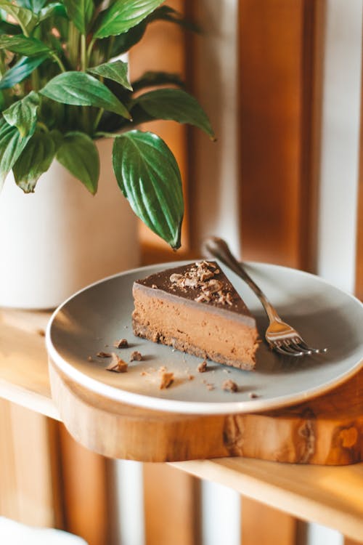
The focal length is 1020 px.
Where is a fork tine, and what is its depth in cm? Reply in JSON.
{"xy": [311, 348], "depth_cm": 69.4}
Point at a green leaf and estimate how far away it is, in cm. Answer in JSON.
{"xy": [150, 182], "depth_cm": 71.4}
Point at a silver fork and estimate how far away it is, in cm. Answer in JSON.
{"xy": [276, 325], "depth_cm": 71.1}
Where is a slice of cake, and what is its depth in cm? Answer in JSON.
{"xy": [196, 315], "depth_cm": 70.6}
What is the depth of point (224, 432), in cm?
62.4
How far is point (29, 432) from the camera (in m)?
1.014
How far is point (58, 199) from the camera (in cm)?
78.2
